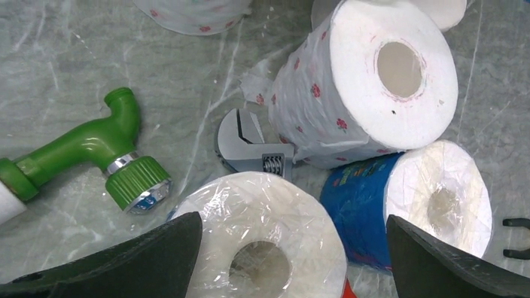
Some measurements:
(1) Which sideways error, left or right from the camera's view, does the pink-dotted roll at (364,83) have when the gripper is the reference?
Solution: right
(2) In a NumPy image array indexed as img[row, col] with row 0 at the top, is the row index of the blue-wrapped roll at (432,204) smaller than that of the pink-dotted roll at (364,83)?
Solution: no
(3) To come at the pink-dotted roll at (364,83) from its side facing away from the gripper, should you approach it from its left or right, in the camera's view?
Solution: right
